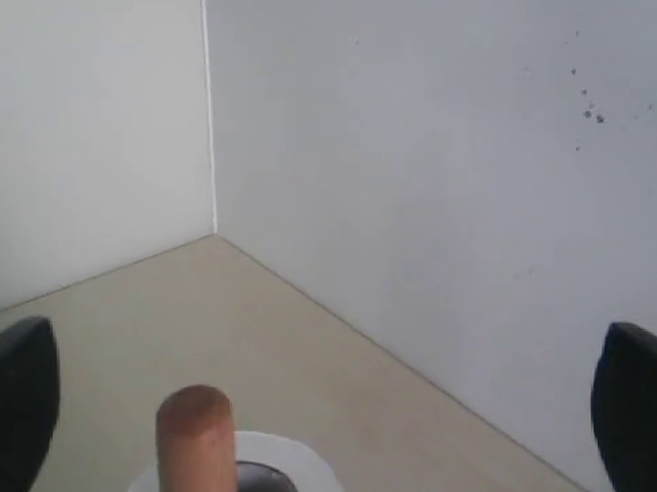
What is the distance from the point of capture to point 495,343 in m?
0.617

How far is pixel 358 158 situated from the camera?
681 mm

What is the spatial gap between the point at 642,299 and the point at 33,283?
0.672 meters

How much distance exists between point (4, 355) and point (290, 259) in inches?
29.19

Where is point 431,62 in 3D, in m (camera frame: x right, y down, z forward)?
(0.089, -0.159, 0.567)

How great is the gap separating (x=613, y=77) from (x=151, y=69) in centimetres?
55.7

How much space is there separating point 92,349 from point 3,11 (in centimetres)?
36.9

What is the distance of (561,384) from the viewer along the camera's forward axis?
573mm

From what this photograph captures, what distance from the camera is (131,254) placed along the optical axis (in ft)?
2.956

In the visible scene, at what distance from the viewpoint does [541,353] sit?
0.579 meters

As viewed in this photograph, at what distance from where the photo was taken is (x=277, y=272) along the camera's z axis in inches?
34.76

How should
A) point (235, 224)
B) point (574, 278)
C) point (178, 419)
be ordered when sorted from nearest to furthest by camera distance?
point (178, 419) → point (574, 278) → point (235, 224)

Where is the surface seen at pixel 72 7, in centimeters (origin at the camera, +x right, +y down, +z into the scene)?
(-27.9, -26.0, 71.5)

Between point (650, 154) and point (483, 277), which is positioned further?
point (483, 277)

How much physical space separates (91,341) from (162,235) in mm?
204

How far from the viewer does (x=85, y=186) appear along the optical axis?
31.98 inches

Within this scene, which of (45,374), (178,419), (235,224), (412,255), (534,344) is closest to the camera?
(45,374)

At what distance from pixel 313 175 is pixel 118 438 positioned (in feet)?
1.087

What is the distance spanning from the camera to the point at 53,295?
84.3 cm

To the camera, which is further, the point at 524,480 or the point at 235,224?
the point at 235,224

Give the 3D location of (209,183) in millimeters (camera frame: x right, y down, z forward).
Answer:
(-169, -88, 942)

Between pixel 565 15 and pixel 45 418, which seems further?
pixel 565 15

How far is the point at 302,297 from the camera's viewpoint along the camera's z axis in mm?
844
